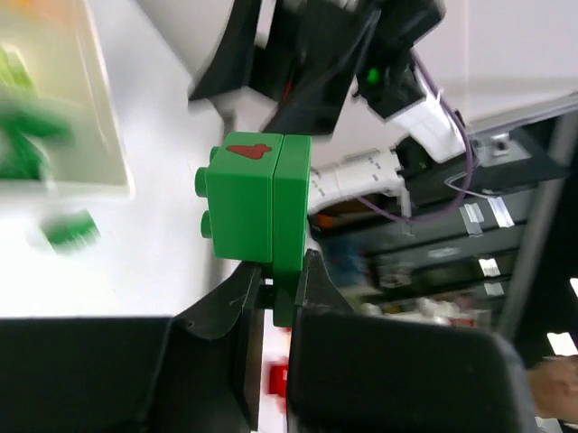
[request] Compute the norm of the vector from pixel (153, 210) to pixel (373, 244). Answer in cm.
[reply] ~477 cm
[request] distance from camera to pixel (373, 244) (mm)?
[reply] ~5059 mm
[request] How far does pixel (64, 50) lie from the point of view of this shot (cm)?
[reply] ~36 cm
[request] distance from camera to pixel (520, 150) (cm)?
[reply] ~97 cm
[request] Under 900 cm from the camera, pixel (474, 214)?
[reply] yes
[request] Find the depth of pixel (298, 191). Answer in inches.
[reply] ~4 in
